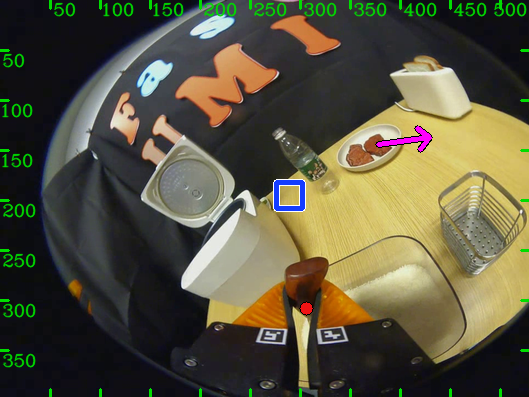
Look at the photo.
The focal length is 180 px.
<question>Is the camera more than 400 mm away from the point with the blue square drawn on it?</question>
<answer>Yes</answer>
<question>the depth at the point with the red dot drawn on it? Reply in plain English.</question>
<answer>The point with the red dot drawn on it is at a depth of 104 mm.</answer>
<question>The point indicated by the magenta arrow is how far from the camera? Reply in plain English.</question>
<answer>The point indicated by the magenta arrow has a depth from the camera of 245 mm.</answer>
